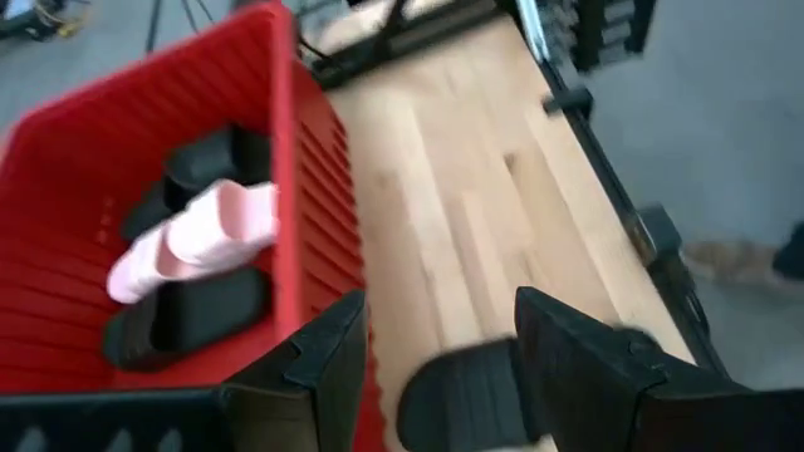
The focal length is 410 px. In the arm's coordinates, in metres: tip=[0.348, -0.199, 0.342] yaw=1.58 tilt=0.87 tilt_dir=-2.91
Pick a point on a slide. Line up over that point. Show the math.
Slide: at (471, 396)
Where the gripper would land: (502, 400)
Offset right in the image ≈ -0.027 m
Offset up in the image ≈ 0.005 m
Image right, in the arm's axes = (cos(yaw), sin(yaw)) = (cos(1.58), sin(1.58)) = (-0.009, 1.000)
Image up, in the arm's axes = (-sin(yaw), cos(yaw)) = (-1.000, -0.009)
Move = offset right × image right + offset up × image up = -0.027 × (-0.009, 1.000) + 0.005 × (-1.000, -0.009) = (-0.005, -0.027) m
Goal = tip + move = (0.348, -0.199) + (-0.005, -0.027) = (0.343, -0.226) m
Distance to move = √((-0.005)² + (-0.027)²) = 0.027 m
Lined up to begin with (within 0.02 m)? 0.027 ≥ 0.02, so no
